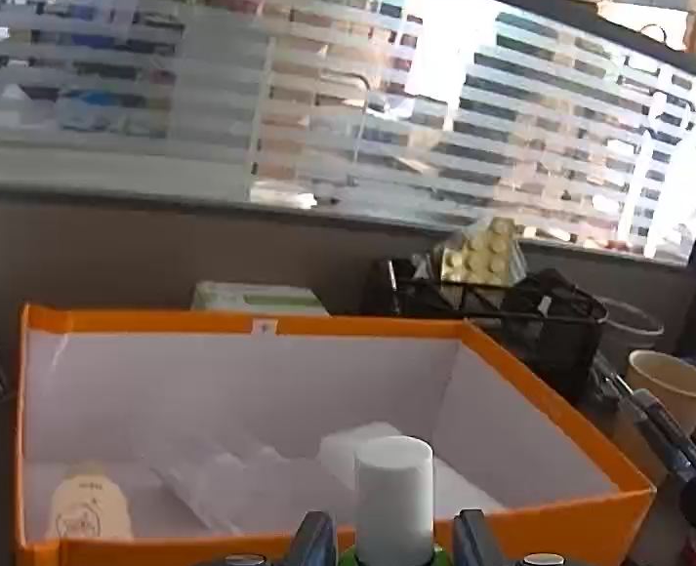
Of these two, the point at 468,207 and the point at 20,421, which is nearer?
the point at 20,421

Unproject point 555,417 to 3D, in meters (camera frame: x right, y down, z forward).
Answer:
(0.119, 0.076, 0.401)

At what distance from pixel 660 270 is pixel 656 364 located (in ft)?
0.681

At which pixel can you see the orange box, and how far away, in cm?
(547, 518), 29.1 cm

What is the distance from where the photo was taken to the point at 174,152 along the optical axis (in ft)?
1.724

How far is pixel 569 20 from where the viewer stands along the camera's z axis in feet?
1.940

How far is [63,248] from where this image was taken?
51.1 centimetres

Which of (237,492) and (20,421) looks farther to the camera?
(237,492)

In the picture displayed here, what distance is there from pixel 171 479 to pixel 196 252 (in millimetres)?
217

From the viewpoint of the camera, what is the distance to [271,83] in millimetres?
532

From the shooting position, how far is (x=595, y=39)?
607 mm

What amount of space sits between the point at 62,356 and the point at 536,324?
357 mm

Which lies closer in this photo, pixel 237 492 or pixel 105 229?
pixel 237 492

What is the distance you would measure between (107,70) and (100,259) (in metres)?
0.139

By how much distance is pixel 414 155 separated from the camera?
23.34 inches

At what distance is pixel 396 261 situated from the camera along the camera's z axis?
593 millimetres

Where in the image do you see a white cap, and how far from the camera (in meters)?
(394, 505), 0.122 meters

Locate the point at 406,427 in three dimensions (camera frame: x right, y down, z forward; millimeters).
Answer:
(40, 101, 500)

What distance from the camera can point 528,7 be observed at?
575 millimetres

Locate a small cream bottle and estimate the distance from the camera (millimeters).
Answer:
(88, 504), 330 millimeters
